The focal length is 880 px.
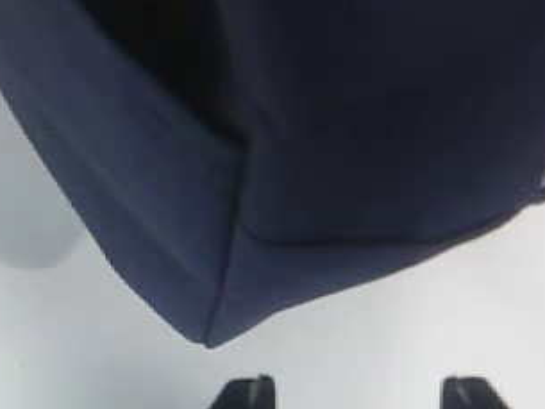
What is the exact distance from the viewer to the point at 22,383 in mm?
266

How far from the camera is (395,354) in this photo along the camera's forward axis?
0.972 ft

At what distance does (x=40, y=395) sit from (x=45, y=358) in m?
0.01

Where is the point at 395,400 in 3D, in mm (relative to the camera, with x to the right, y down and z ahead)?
(42, 67, 295)

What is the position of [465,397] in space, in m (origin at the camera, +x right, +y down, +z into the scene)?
(0.024, 0.024, 0.106)

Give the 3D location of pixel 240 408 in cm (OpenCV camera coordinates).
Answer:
(-0.4, 2.4, 10.5)

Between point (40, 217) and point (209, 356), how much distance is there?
6.7 cm

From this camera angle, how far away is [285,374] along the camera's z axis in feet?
0.94

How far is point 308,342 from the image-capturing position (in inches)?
11.39

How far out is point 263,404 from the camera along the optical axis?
109mm

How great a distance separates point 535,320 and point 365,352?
66 millimetres

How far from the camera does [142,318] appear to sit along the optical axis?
0.28m

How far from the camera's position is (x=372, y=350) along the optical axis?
29.4 cm

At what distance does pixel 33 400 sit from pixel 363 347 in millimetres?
105

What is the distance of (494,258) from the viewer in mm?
308

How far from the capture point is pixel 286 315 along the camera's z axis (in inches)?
11.33

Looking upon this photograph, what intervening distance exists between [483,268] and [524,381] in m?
0.04
